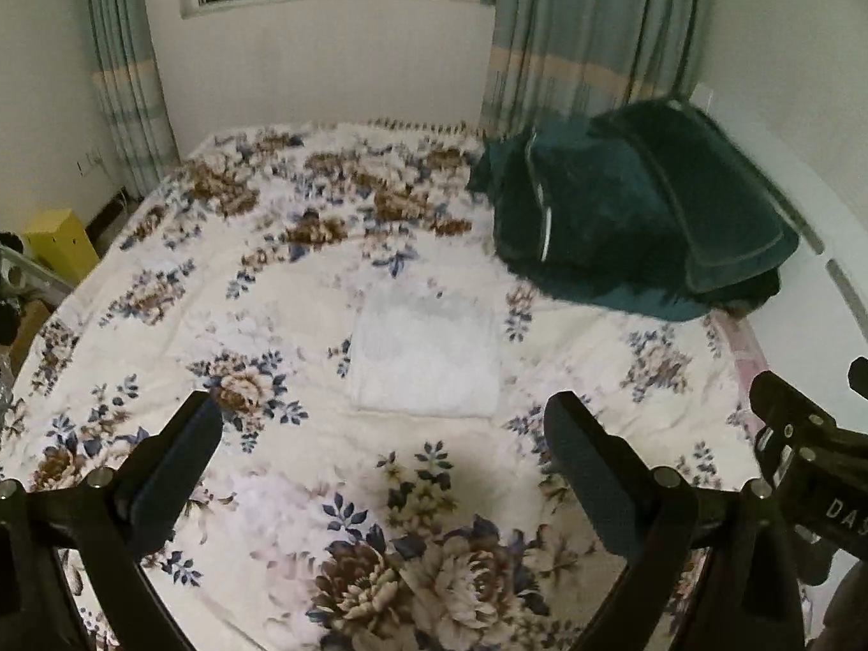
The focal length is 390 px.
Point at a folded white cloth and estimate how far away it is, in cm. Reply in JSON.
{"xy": [425, 357], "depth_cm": 66.2}
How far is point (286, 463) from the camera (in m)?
0.552
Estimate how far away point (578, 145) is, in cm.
88.7
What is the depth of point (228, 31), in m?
1.379
